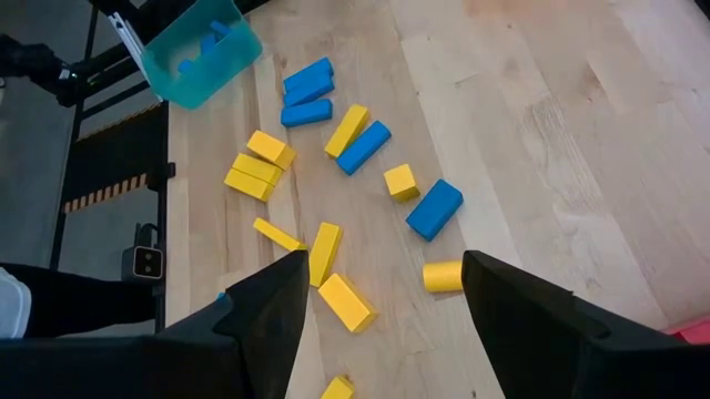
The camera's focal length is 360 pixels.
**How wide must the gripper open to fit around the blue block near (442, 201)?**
3.4 cm or so.

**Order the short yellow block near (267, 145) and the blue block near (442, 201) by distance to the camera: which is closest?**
The blue block is closer.

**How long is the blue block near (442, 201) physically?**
Best guess, 6.0 cm.

